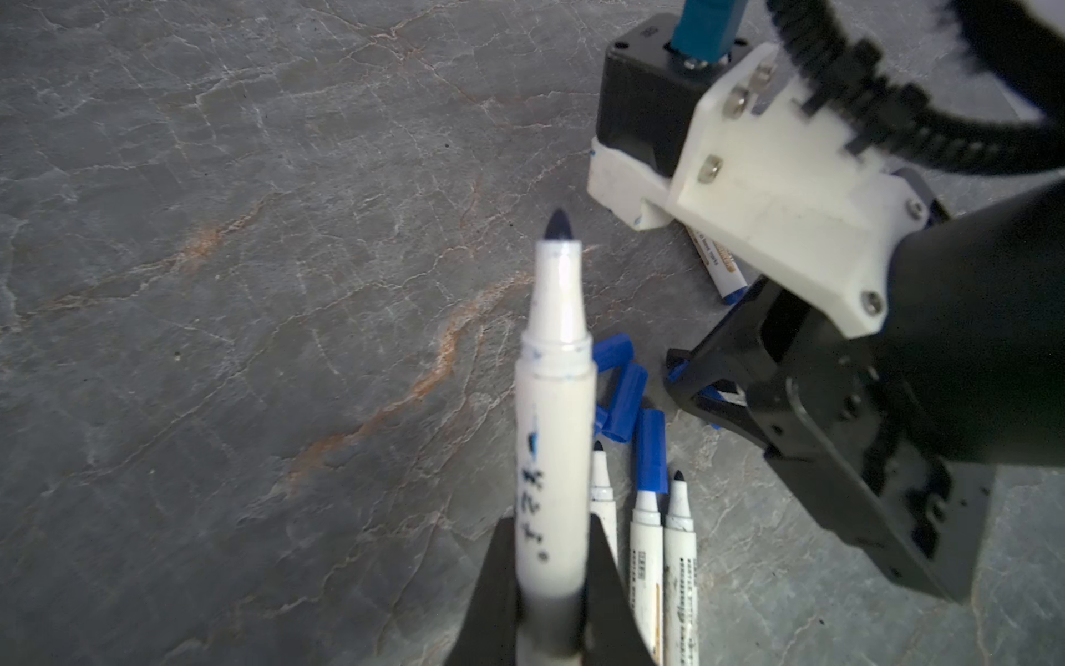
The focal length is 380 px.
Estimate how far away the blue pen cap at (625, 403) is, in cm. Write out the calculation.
Actual size ≈ 3.5 cm
Opposite edges: (615, 440), (638, 364)
Apparent size = √((638 - 615)² + (440 - 364)²) = 79 px
Distance = focal length · actual size / apparent size = 380 · 3.5 / 79 = 16.8 cm
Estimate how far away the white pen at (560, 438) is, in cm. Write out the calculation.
Actual size ≈ 1.2 cm
Opposite edges: (517, 438), (592, 438)
Apparent size = 592 - 517 = 75 px
Distance = focal length · actual size / apparent size = 380 · 1.2 / 75 = 6.1 cm
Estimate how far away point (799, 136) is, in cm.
9.0
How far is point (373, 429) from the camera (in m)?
0.16
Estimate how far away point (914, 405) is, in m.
0.09
